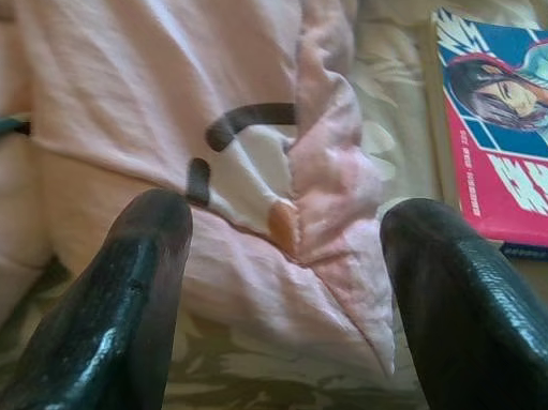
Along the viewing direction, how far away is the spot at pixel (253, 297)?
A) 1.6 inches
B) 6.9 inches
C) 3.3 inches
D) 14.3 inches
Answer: B) 6.9 inches
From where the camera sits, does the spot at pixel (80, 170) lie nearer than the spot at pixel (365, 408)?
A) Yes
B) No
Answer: A) Yes
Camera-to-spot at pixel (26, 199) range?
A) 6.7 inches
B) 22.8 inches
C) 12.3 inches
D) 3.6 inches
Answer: A) 6.7 inches
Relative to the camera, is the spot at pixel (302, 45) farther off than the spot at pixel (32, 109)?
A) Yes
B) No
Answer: A) Yes
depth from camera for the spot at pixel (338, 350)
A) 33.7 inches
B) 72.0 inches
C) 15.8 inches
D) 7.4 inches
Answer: D) 7.4 inches
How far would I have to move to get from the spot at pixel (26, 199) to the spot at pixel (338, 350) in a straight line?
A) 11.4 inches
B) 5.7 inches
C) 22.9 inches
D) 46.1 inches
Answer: B) 5.7 inches
